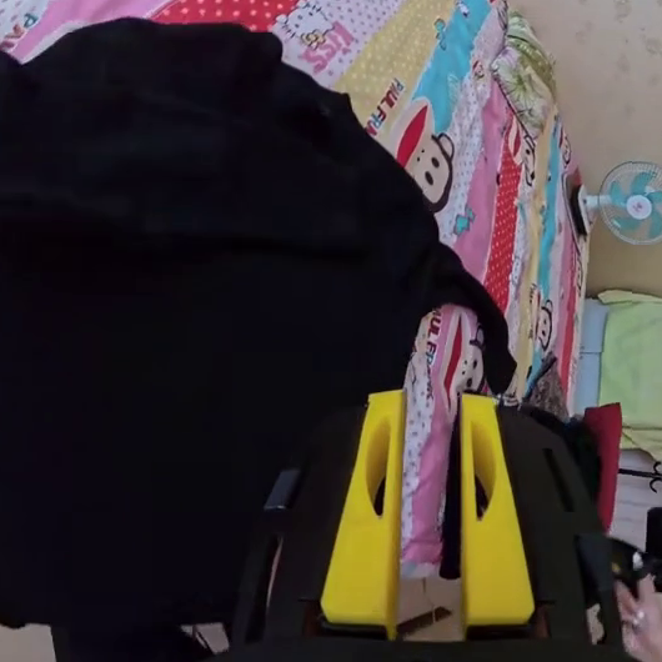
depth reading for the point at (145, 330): 28 cm.
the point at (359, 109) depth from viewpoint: 46 cm.
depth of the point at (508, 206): 79 cm.
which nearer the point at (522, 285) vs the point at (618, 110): The point at (522, 285).
